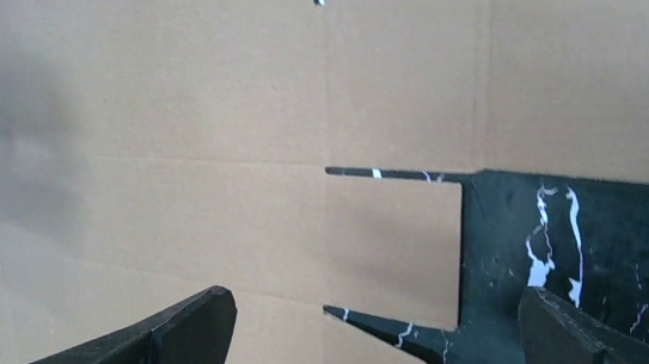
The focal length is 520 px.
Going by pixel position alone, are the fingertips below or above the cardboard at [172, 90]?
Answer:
below
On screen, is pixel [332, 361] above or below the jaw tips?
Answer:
below
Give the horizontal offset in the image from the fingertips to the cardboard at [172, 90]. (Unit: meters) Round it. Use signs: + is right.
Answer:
-0.09
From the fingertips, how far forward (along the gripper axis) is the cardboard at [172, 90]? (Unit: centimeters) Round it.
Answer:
12
